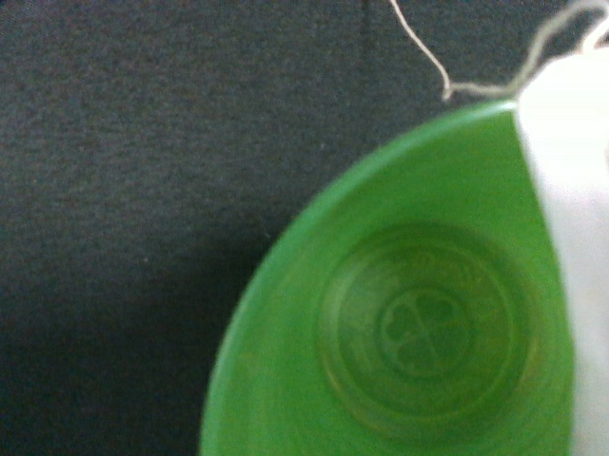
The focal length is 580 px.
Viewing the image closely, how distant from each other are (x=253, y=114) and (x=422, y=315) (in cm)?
6.4

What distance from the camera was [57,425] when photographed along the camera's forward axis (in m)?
0.144

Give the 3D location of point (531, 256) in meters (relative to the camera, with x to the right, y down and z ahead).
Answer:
(0.053, 0.006, 0.138)

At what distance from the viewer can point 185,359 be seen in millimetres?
143

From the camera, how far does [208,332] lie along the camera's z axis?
0.143m

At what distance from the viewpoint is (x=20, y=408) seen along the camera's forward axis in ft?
0.471

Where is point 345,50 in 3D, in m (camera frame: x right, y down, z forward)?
(0.010, -0.044, 0.142)

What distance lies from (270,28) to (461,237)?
69 mm

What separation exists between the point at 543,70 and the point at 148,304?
11.1cm

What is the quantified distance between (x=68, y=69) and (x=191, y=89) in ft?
0.099

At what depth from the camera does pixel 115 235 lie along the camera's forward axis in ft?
0.469

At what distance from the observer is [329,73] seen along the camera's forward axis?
5.58 inches

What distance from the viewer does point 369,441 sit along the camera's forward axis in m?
0.137

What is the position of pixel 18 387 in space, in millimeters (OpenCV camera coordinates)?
(-71, 39, 144)

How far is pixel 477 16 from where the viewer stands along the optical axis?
141 mm

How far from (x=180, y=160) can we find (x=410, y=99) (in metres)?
0.058

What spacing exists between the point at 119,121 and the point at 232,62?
0.103 feet

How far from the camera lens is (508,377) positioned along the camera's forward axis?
0.140 m
